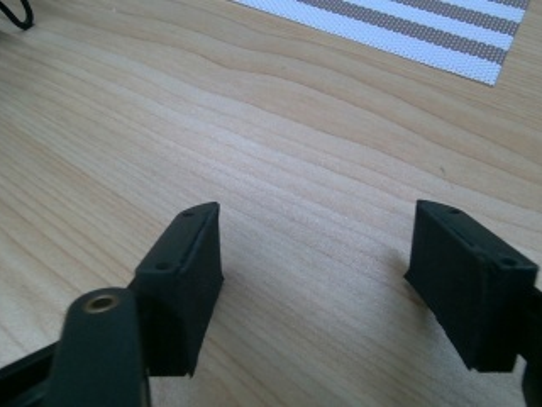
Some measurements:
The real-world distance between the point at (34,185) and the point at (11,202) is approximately 0.009 m.
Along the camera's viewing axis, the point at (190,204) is 0.120 m out.
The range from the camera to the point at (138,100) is 0.144 m.
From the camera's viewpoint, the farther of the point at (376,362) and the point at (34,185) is the point at (34,185).
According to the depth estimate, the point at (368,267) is 0.107 m from the camera.
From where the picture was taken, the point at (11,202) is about 0.122 m away.
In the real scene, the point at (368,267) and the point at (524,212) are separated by 0.055 m, point to point.
